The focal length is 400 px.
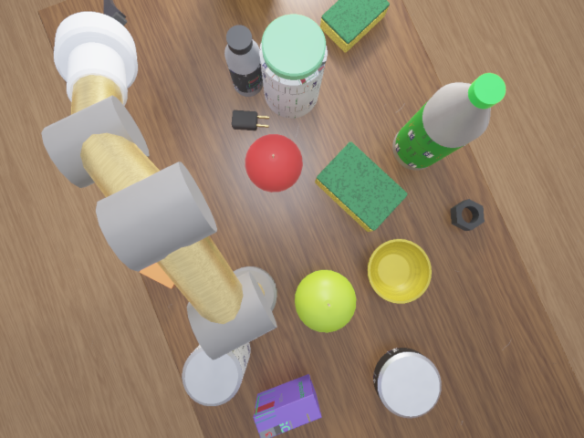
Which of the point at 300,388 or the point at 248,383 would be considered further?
the point at 248,383

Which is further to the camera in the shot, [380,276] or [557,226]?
[557,226]

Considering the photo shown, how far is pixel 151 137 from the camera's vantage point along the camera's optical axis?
587 mm

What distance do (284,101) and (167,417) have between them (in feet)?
3.936

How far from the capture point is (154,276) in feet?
1.786

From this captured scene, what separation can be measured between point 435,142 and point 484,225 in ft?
0.634

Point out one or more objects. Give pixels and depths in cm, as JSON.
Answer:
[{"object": "bottle", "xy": [244, 61], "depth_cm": 49.6}, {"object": "box", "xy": [286, 407], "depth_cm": 48.1}, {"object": "jar", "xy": [292, 65], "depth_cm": 45.3}, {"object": "nut", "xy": [474, 212], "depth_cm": 57.7}]

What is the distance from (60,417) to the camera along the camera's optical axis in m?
1.318

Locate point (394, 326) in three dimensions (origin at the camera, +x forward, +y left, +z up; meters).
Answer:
(0.572, -0.145, -0.152)

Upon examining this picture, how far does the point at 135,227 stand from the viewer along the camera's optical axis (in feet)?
0.871

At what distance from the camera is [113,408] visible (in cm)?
132.4

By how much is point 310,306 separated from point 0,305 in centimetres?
131.1

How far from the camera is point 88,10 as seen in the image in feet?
1.970

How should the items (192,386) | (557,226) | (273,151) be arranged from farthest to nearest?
(557,226)
(273,151)
(192,386)

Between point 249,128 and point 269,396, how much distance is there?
1.201 ft

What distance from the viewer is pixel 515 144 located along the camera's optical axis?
1424 millimetres

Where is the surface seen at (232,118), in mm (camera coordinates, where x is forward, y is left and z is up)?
(572, 84, 142)

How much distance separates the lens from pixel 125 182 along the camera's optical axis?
0.949 ft
